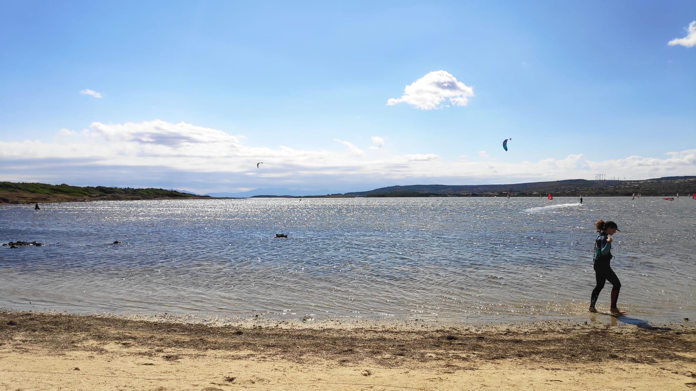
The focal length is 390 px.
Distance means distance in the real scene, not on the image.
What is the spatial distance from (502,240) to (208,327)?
89.7 feet

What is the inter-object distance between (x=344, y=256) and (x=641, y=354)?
56.5 ft

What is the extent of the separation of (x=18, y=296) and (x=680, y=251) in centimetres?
3333

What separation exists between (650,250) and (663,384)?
22.7 metres

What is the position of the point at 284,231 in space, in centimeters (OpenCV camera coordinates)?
(-724, 406, 4409)

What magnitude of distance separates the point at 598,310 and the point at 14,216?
8488cm

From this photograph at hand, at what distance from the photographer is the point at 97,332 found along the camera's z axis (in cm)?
942

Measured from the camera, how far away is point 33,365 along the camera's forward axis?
22.9 feet

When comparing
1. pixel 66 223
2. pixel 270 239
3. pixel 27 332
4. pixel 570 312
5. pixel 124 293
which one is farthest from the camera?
pixel 66 223

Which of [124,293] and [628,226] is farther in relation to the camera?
[628,226]

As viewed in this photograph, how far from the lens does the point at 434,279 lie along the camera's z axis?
16438 mm

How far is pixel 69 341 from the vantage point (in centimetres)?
857

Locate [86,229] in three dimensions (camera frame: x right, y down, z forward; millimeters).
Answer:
(-29853, 3921, 44281)

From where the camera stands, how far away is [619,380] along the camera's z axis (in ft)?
21.0

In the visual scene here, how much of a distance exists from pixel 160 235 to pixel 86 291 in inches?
984

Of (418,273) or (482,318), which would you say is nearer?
(482,318)

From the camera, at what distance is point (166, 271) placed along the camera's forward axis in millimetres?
18812

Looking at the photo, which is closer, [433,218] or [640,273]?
[640,273]

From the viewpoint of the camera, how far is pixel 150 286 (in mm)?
15531

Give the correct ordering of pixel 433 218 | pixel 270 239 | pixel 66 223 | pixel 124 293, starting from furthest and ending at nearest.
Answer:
pixel 433 218 → pixel 66 223 → pixel 270 239 → pixel 124 293

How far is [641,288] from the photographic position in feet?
47.0

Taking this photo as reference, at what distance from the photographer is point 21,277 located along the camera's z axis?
17375mm

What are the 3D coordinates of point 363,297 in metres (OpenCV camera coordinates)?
(0.54, 3.59, 13.69)
